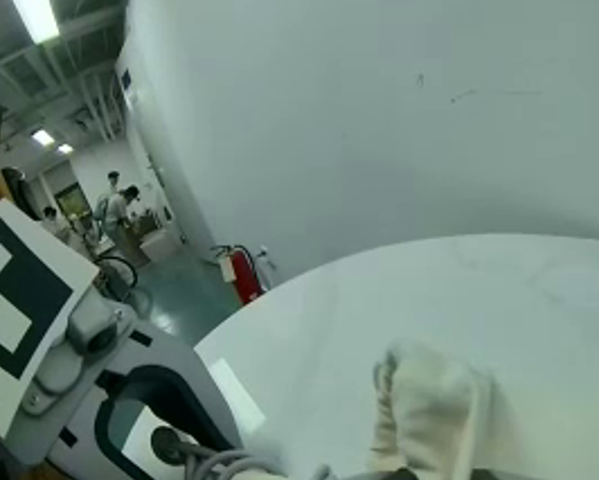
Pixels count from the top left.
Q1. which is deeper pixel [233, 82] or pixel [557, 332]
A1. pixel [233, 82]

Q2. What's the depth of pixel [372, 397] in this frame, in inches?
A2. ~9.8 inches

Q3. how far is pixel [521, 147] from pixel [260, 32] in real life
Report lengths in inches.
A3. ~28.9 inches

Q4. Is it the case that pixel [514, 179] is closer to the camera than pixel [260, 32]? Reply YES or NO.
A4. YES

Q5. What's the depth of pixel [521, 147] in this frame, in inches?
A5. ~14.5 inches

